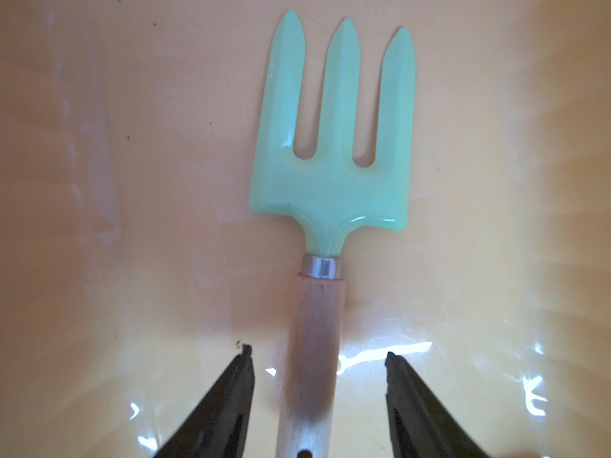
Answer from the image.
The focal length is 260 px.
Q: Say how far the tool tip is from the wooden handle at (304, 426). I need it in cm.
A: roughly 2 centimetres
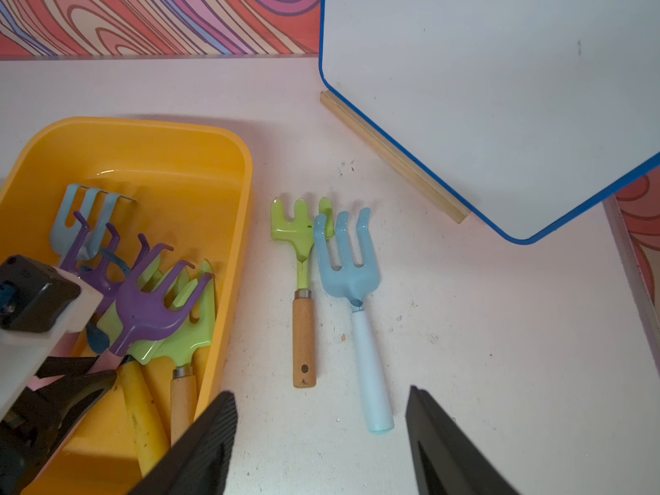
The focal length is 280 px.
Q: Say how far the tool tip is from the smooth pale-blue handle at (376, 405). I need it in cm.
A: roughly 19 centimetres
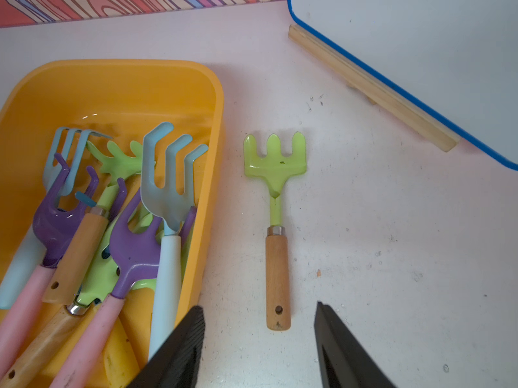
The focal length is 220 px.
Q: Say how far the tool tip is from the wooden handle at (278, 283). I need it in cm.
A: roughly 11 centimetres
